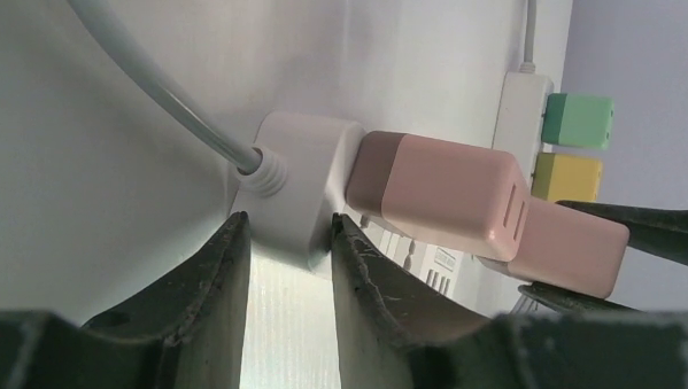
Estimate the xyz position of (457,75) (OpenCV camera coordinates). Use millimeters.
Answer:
(70, -75, 313)

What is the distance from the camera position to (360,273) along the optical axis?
0.322ft

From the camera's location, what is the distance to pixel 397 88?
0.243 meters

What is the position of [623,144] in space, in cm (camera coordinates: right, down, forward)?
(36.4, -6.8, 68.1)

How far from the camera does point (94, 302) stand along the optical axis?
11.7 centimetres

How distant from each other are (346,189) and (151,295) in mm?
78

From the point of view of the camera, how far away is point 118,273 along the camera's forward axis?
0.122m

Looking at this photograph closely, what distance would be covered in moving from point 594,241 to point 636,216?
20 millimetres

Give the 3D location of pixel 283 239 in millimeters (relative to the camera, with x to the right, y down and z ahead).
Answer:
(-18, 13, 145)

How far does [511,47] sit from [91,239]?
382 millimetres

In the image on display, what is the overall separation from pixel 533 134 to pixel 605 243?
0.252 meters

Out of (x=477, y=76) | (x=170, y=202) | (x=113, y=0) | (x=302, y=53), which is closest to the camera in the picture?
(x=113, y=0)

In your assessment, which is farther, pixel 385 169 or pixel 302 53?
pixel 302 53

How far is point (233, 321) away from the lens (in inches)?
3.98

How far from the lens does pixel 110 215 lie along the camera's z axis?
11.6 cm

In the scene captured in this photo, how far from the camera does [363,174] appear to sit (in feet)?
0.492

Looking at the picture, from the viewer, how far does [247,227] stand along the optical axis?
135 mm

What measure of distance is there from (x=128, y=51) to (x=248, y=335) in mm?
111

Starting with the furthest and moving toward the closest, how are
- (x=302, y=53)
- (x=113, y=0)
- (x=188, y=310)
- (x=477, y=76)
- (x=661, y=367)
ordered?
(x=477, y=76) → (x=302, y=53) → (x=113, y=0) → (x=188, y=310) → (x=661, y=367)

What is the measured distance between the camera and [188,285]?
89 millimetres

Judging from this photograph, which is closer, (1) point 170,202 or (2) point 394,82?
(1) point 170,202

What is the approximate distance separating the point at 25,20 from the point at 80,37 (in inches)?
0.47

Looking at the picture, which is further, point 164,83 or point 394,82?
point 394,82
